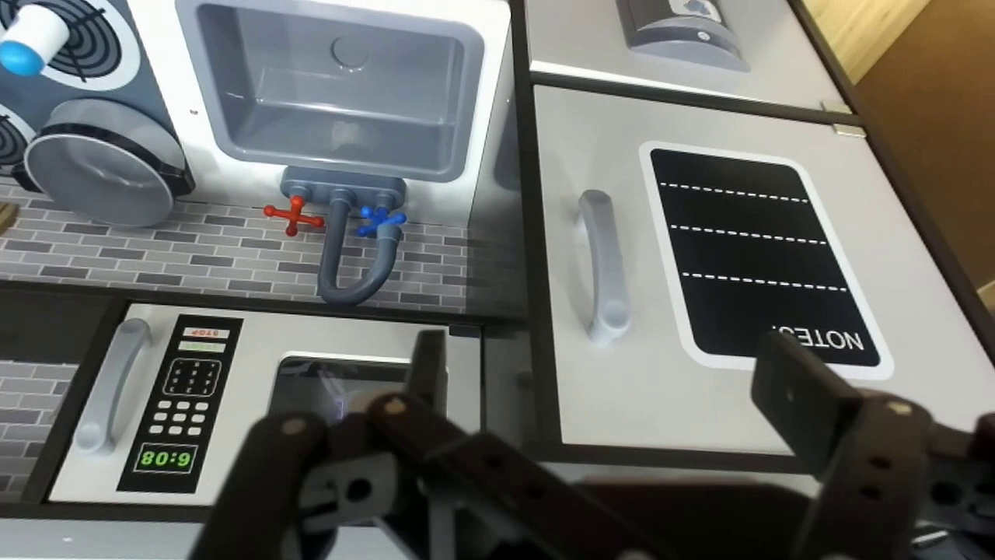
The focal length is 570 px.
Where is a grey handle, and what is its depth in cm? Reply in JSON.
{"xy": [91, 438], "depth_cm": 36.5}
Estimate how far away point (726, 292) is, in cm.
34.7
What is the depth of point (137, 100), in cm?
54.2
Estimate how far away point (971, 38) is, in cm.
60.4
